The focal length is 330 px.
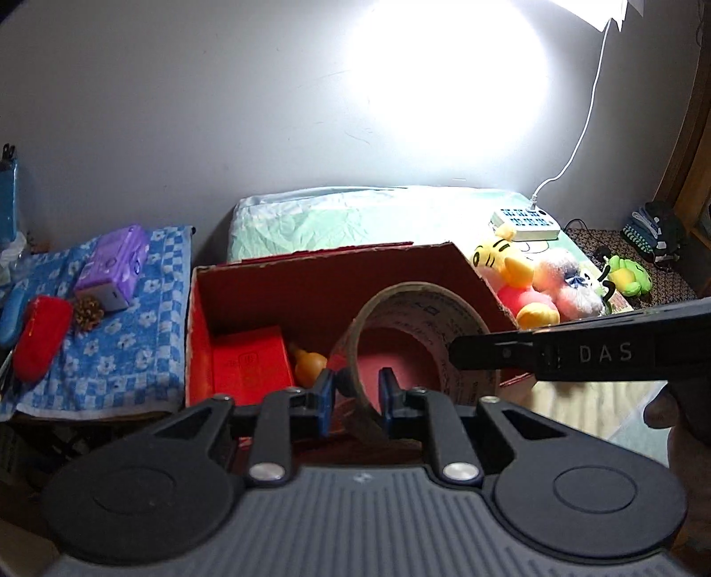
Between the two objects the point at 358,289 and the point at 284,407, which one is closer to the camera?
the point at 284,407

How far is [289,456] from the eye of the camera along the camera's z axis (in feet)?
0.214

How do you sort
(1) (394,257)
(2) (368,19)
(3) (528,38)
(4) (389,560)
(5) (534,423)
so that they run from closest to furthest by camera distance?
1. (4) (389,560)
2. (5) (534,423)
3. (1) (394,257)
4. (2) (368,19)
5. (3) (528,38)

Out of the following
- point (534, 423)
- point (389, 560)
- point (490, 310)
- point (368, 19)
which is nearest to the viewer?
point (389, 560)

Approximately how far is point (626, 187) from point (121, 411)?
164.7 centimetres

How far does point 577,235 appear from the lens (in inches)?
39.93

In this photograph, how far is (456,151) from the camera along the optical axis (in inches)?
29.28

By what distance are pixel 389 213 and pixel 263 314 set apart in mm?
403

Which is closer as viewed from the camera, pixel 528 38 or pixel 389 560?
pixel 389 560

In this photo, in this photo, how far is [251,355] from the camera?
332 mm

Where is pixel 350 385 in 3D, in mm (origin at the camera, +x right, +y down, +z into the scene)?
(-6, 37, 132)

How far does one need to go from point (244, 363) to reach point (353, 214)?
420 millimetres

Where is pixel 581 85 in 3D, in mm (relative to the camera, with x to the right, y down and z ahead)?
(628, -611, 663)

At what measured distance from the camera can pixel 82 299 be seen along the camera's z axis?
0.377 metres

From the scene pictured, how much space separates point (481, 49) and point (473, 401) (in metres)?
0.765

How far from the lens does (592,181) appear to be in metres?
0.927

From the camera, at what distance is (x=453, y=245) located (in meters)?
0.376

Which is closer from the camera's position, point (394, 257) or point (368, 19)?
point (394, 257)

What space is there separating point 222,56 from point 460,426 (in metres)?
0.683

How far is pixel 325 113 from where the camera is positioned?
605 millimetres

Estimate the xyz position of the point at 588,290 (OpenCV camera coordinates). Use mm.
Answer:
(310, -7, 386)

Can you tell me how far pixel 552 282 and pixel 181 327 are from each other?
1.748ft

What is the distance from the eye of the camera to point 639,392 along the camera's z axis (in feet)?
1.278
